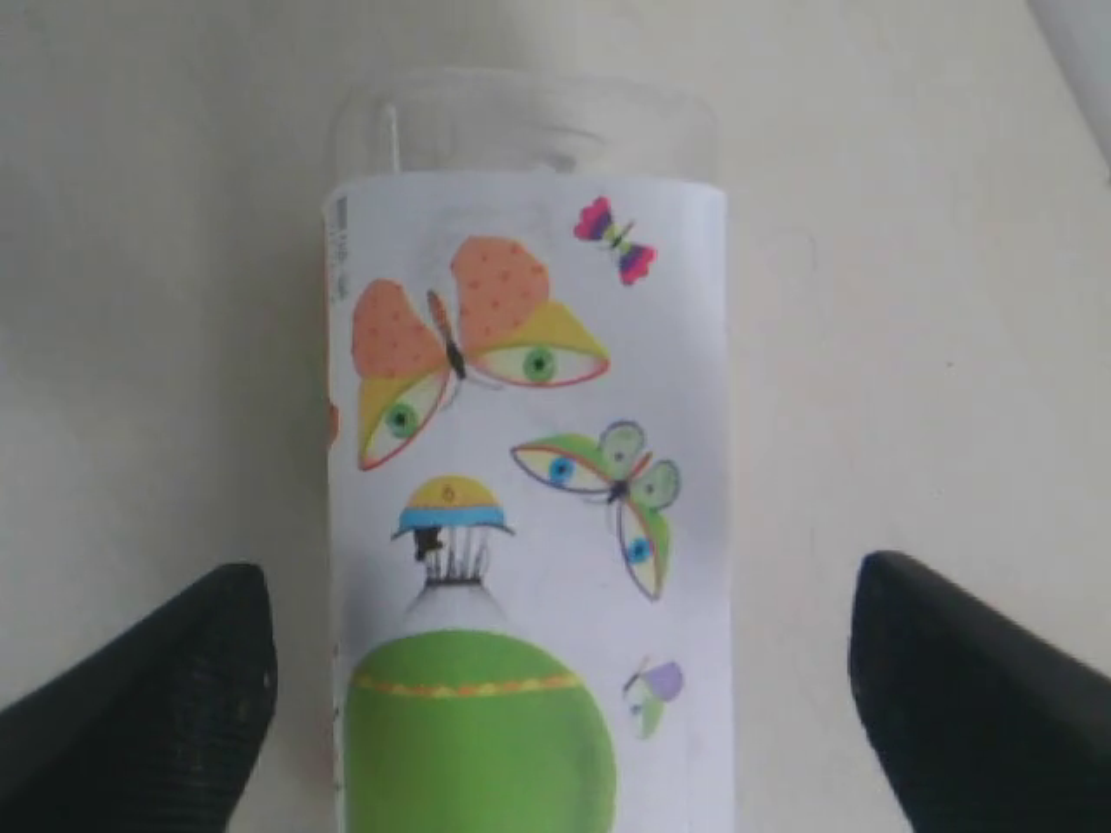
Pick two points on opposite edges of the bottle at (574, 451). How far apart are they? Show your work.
Physical size ≈ 5.9 cm
Endpoints: (329, 456), (728, 449)
Size in pixels = √((728 − 329)² + (456 − 449)²) = 399 px
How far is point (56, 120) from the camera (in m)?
0.156
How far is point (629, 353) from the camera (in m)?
0.118
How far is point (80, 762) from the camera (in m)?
0.072
